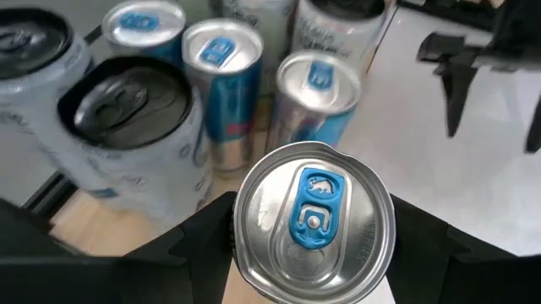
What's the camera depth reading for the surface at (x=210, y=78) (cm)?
16.6cm
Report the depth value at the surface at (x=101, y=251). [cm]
22.6cm
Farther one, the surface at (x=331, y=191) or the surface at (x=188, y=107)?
the surface at (x=188, y=107)
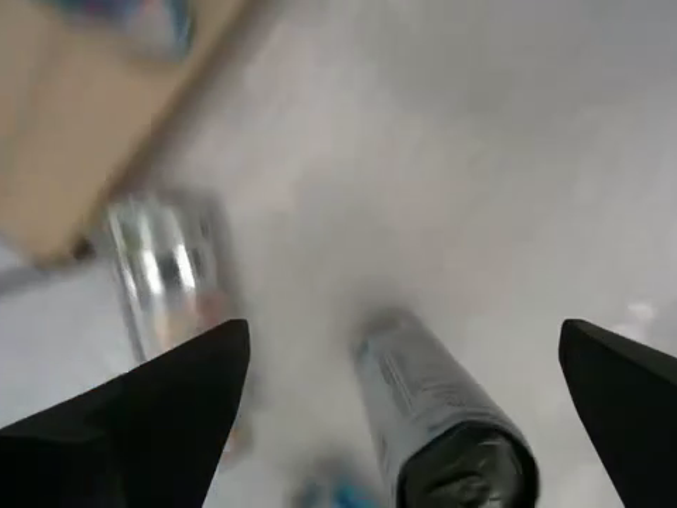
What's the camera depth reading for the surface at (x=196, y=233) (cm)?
25.4cm
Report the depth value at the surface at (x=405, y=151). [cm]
29.6cm
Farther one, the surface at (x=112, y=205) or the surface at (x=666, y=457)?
the surface at (x=112, y=205)
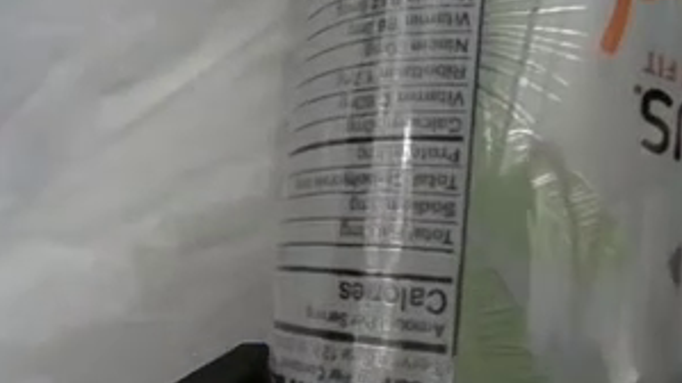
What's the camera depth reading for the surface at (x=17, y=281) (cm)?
12.2cm
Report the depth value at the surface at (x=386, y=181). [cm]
7.6cm
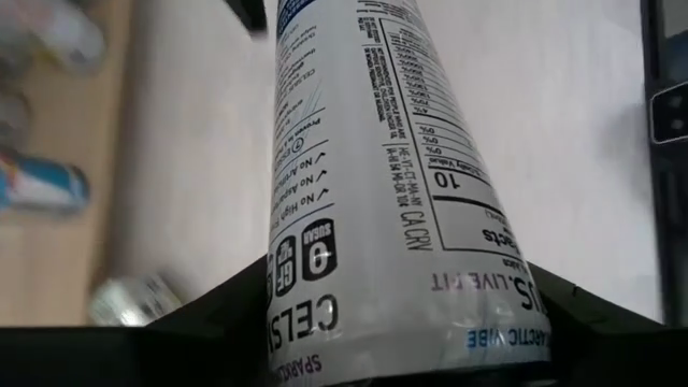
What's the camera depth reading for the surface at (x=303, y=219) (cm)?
7.1cm
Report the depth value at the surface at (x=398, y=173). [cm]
6.9cm
